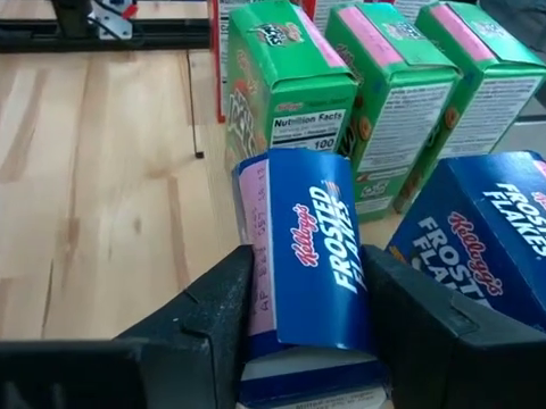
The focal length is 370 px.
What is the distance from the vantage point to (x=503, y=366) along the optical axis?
50 millimetres

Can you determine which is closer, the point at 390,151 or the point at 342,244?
the point at 342,244

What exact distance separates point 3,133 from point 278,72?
1.577 ft

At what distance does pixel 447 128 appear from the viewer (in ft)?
0.681

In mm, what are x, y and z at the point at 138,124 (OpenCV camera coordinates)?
(-187, -111, 517)

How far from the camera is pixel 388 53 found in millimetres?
172

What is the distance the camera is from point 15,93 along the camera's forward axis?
53.0 cm

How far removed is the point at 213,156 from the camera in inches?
19.40

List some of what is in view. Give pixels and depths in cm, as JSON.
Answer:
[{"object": "blue cereal box", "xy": [309, 256], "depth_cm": 9.1}]

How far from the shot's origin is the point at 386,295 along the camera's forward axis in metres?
0.087

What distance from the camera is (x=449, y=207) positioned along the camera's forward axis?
133 mm

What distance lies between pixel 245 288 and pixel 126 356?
1.98 inches

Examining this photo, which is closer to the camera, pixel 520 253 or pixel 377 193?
pixel 520 253

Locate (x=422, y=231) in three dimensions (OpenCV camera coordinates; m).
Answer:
(0.062, 0.011, 0.151)

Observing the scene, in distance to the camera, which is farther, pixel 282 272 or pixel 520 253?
pixel 520 253

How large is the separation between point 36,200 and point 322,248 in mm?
433

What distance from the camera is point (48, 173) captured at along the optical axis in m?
0.448

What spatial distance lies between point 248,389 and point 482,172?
0.105 meters
